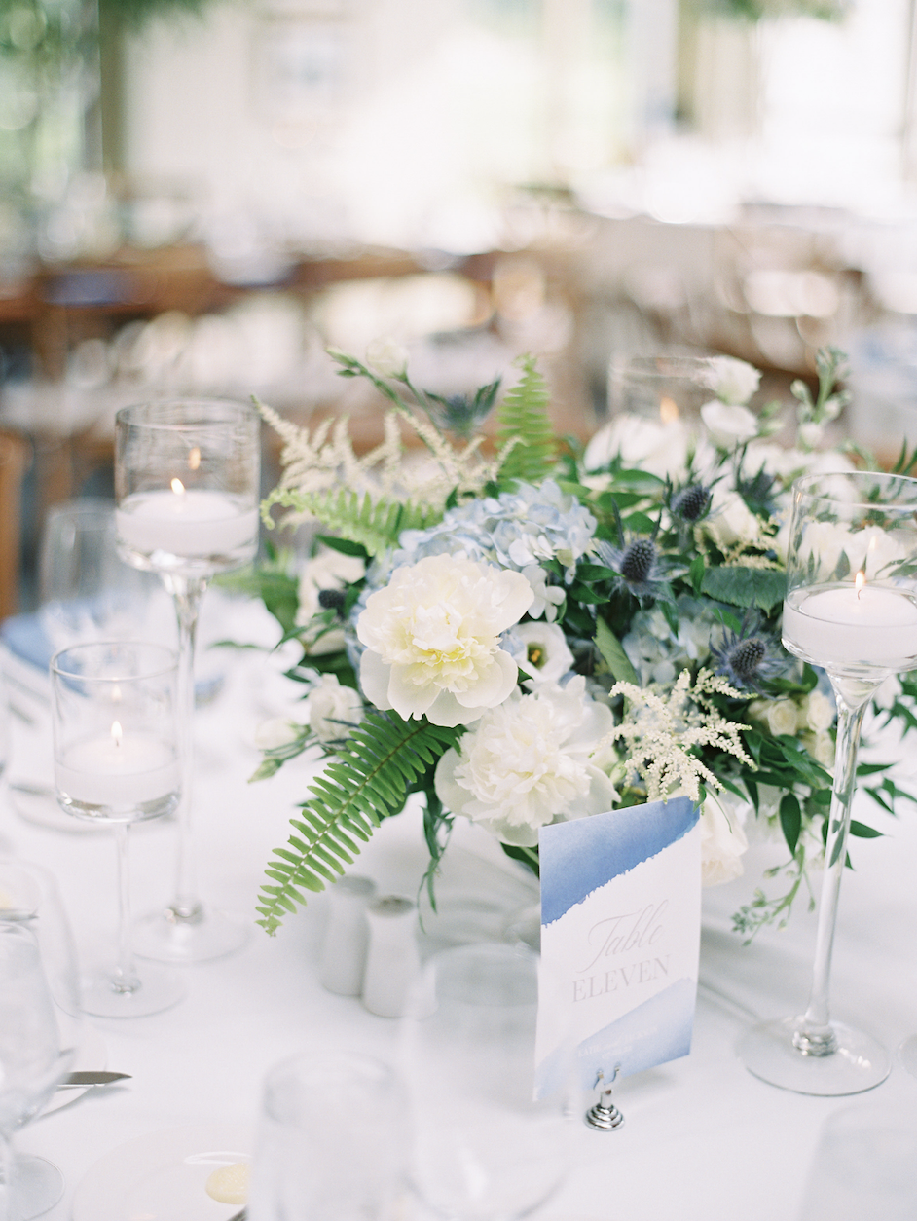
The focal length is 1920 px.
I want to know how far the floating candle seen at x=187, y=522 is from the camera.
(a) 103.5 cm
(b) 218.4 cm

a

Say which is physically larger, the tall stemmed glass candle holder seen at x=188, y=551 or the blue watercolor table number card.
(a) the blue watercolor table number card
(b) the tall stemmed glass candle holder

b

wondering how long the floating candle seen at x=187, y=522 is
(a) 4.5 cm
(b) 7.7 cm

b

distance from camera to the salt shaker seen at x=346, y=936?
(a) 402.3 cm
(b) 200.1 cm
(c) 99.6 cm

c

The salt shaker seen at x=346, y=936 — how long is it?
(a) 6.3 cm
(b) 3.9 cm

a

